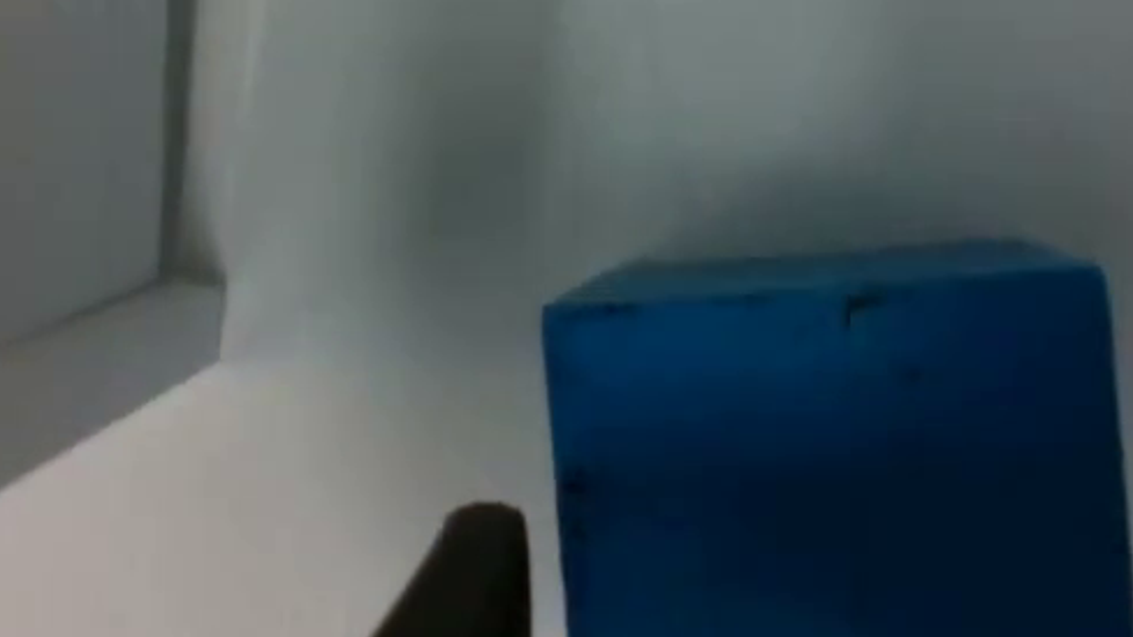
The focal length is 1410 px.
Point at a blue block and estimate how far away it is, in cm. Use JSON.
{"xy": [835, 487], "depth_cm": 12.7}
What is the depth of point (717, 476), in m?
0.129
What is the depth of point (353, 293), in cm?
18.3
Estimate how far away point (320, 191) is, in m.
0.183
